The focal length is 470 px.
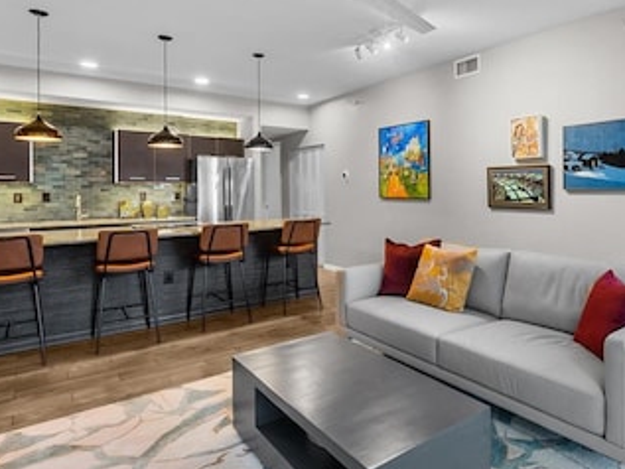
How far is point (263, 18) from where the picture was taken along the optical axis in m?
3.95

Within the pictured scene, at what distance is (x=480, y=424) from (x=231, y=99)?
636cm

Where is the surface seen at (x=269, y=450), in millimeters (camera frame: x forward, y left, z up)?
(2329, 164, -973)

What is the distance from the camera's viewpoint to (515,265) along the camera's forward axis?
3098 millimetres

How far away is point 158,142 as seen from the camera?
5.30 metres

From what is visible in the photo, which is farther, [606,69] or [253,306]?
[253,306]

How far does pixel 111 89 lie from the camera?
6375 millimetres

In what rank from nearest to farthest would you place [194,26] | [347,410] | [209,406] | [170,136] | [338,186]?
[347,410], [209,406], [194,26], [170,136], [338,186]

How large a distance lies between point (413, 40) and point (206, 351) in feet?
11.2

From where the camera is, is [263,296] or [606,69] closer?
[606,69]

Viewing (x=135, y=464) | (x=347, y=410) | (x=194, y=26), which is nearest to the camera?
(x=347, y=410)

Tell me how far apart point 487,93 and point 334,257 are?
12.3 feet

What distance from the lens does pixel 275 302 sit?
18.5 feet

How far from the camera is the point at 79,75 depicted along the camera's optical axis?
6161 millimetres

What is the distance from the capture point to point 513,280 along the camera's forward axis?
120 inches

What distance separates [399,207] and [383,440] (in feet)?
14.6

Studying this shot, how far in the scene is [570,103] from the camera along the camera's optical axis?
148 inches

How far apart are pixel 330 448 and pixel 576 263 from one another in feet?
6.45

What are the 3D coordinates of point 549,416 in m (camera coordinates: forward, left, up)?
(2.15, -1.13, -0.85)

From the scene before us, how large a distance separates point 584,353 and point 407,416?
1081 mm

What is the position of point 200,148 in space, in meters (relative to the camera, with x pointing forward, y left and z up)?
(7.31, 1.61, 1.35)

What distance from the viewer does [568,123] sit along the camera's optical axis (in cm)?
380

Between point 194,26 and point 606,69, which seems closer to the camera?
point 606,69
